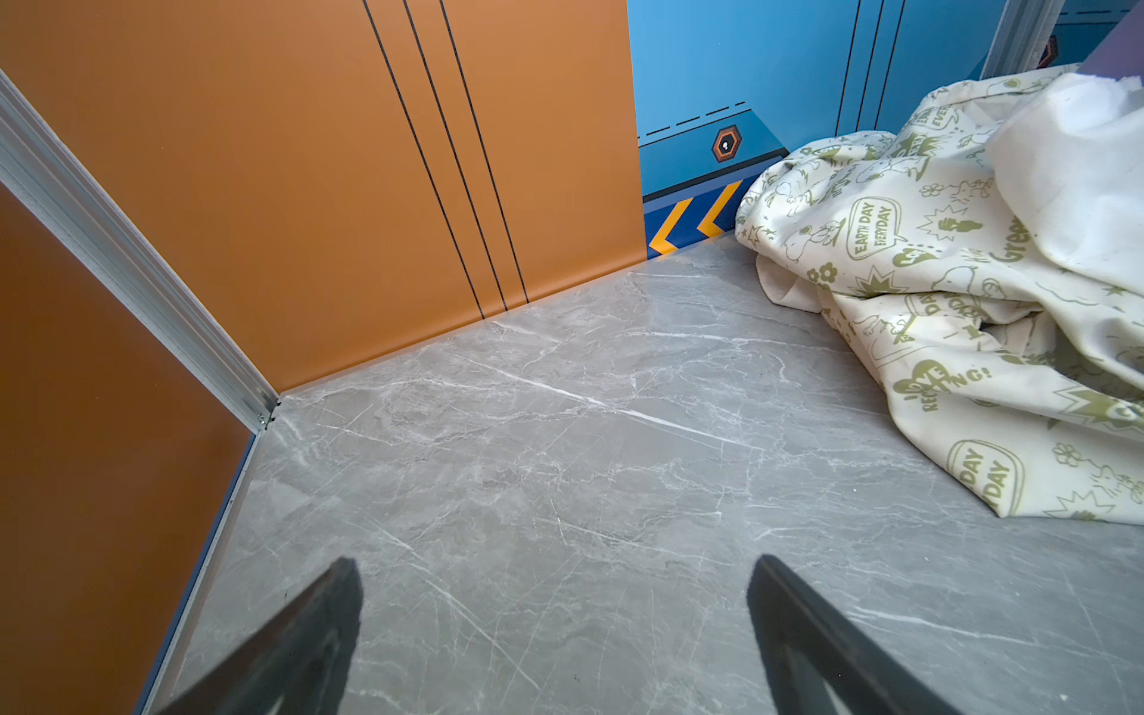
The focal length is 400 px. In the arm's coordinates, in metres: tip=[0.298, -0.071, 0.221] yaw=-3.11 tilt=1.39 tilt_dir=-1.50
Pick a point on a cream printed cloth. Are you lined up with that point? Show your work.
Cream printed cloth: at (998, 344)
Spot straight below the gripper: below the picture
Gap right in the picture: about 0.291 m
Gap up in the picture: about 0.177 m
Picture right, in the arm's axes = (cos(yaw), sin(yaw)) = (cos(-3.11), sin(-3.11)) = (-1.000, -0.032)
Picture up, in the arm's axes = (-sin(yaw), cos(yaw)) = (0.032, -1.000)
Move = gap right * picture right + gap up * picture up = 0.291 * (-1.000, -0.032) + 0.177 * (0.032, -1.000) = (-0.285, -0.186) m
Target = tip + move = (0.298, -0.071) + (-0.285, -0.186) = (0.013, -0.257) m
Length of the move = sqrt((-0.285)^2 + (-0.186)^2) = 0.340 m
Lined up (within 0.02 m)? 0.340 >= 0.02, so no
